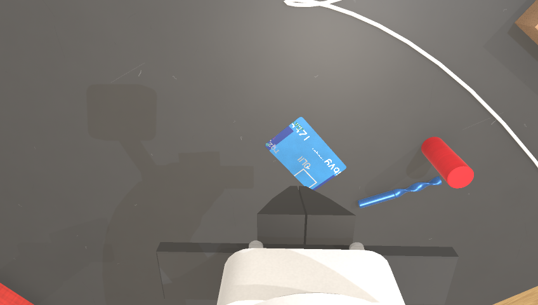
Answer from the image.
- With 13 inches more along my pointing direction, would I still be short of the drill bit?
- no
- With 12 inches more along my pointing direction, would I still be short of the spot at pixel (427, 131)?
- no
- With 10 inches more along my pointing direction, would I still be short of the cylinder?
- no
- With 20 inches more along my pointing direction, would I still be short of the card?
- no
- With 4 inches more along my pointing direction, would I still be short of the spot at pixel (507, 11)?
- yes
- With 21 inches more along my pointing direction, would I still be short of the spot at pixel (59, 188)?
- no
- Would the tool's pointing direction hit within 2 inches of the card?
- no
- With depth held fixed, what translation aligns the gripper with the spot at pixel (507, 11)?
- 8.1 inches to the right, 2.9 inches up
